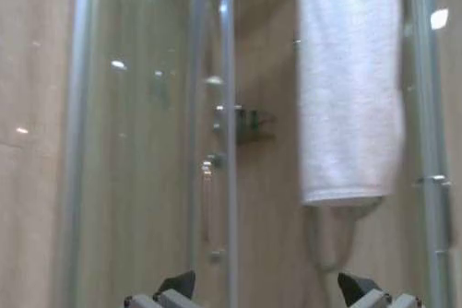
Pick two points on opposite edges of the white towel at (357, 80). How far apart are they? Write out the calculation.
True size ~ 15.3 cm
Edge pixels: (299, 80), (399, 80)
Apparent size = 399 - 299 = 100 px
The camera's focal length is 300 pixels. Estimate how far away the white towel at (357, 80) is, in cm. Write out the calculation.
Depth = focal length * true size / apparent size = 300 * 15.3 / 100 = 45.9 cm
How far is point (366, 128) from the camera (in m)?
0.44
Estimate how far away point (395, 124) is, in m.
0.45
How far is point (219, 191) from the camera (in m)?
0.55
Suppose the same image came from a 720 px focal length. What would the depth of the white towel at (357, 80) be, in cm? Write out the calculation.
Depth = focal length * true size / apparent size = 720 * 15.3 / 100 = 110.2 cm
